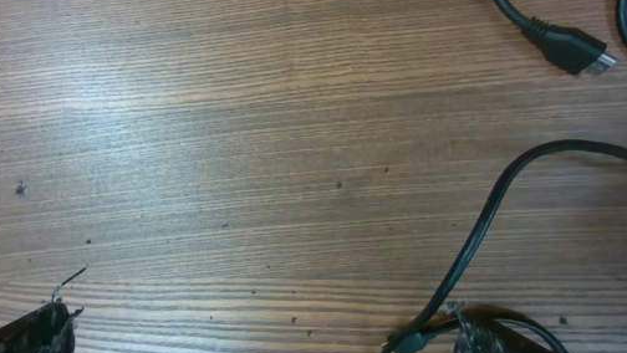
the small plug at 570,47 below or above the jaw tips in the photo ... above
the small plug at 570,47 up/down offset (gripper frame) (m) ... up 0.041
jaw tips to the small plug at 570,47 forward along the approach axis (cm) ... 18.4
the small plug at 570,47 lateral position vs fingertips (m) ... right 0.182
